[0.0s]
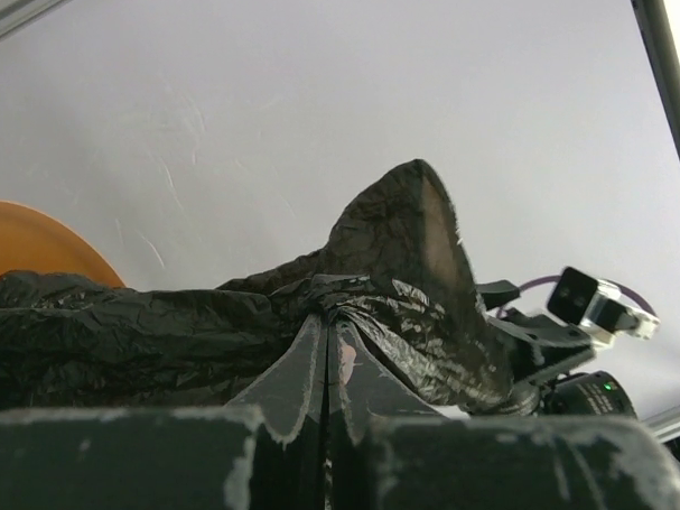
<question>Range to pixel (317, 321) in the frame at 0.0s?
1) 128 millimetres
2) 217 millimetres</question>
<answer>1</answer>
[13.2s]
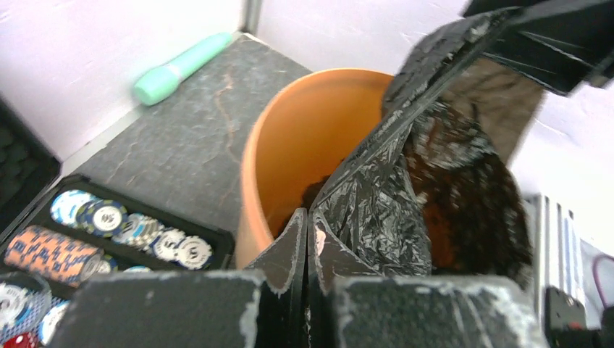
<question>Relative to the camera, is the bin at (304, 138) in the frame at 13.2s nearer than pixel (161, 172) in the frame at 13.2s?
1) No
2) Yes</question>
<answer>2</answer>
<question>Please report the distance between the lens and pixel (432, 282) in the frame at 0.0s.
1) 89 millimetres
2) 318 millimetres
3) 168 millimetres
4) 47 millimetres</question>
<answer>3</answer>
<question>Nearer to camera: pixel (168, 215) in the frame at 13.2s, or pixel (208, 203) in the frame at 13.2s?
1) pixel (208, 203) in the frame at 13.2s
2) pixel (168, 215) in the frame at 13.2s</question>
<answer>2</answer>
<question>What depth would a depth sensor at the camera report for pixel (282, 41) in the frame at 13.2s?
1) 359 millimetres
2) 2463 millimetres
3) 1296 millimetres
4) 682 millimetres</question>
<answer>4</answer>
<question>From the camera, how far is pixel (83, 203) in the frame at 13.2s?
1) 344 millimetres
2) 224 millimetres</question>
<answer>1</answer>
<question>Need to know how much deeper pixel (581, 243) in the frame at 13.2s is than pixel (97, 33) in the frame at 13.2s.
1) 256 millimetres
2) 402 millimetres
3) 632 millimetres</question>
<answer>1</answer>
